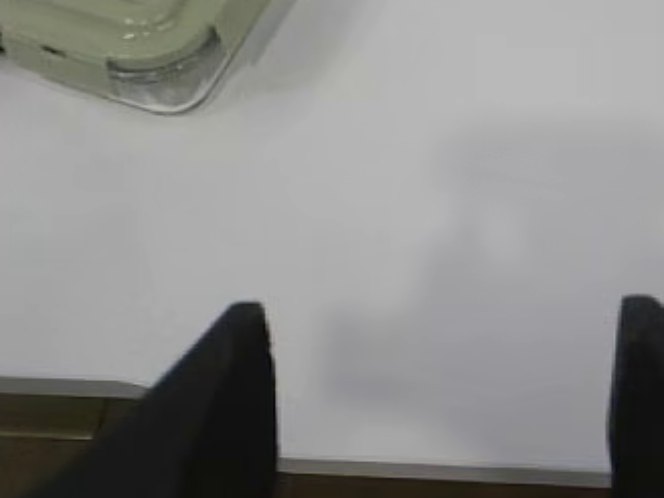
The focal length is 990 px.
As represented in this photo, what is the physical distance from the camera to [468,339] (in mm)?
363

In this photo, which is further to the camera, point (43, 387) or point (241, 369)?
point (43, 387)

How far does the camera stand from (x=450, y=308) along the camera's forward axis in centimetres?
36.9

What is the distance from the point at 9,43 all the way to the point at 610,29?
250 mm

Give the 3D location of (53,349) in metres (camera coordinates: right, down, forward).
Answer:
(-0.099, 0.035, 0.379)

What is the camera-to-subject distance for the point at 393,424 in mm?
351

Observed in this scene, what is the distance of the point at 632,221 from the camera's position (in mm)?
379

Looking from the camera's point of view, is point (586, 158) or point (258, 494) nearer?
point (258, 494)

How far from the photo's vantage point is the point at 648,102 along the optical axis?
0.405 metres

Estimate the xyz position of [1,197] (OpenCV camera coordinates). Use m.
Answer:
(-0.130, -0.021, 0.414)

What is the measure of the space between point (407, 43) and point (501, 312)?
0.137 meters

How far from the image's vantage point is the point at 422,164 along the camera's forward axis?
1.318ft

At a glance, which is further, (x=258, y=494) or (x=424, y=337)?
(x=424, y=337)

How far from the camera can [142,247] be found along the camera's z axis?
0.396 metres

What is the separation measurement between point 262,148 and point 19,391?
0.419 feet

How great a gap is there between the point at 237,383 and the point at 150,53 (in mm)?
290

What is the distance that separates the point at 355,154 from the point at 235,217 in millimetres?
54

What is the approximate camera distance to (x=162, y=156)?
41.7 centimetres

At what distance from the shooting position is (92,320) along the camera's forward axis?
15.08 inches

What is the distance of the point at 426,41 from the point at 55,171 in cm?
16.5

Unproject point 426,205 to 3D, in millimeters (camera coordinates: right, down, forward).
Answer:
(37, -17, 392)
